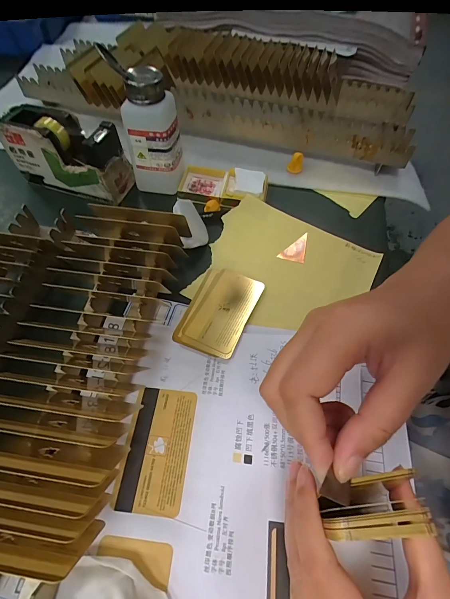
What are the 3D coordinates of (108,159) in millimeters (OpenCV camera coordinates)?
(-132, -158, 356)

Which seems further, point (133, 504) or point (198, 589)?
point (133, 504)

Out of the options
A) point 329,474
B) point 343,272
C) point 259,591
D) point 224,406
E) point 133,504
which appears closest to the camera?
point 329,474

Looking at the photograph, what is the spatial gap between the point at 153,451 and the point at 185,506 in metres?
0.044

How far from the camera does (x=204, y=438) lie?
0.246m

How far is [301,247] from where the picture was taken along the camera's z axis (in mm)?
353

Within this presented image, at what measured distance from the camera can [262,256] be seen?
34.7cm

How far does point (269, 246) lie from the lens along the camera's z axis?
35.5cm

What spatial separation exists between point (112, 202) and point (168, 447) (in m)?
0.289

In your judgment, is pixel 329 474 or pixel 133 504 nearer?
pixel 329 474

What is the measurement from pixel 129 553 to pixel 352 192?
0.425 meters

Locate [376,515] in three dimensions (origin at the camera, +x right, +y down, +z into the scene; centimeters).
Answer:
(7.2, 10.3, 15.0)

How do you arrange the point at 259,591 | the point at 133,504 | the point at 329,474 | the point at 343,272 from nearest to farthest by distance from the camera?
the point at 329,474 → the point at 259,591 → the point at 133,504 → the point at 343,272

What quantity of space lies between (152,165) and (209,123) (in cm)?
12.3

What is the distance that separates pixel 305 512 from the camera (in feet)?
0.553

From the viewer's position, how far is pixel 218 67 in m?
0.430

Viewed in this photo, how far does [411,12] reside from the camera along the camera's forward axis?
58.5 centimetres

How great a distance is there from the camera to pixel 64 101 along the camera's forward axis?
0.471 meters

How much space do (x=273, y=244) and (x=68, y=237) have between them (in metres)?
0.217

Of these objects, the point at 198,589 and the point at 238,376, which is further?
the point at 238,376

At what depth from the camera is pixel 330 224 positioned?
1.265ft

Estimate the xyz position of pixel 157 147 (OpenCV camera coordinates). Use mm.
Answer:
(-73, -166, 344)

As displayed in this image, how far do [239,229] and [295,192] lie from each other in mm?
102
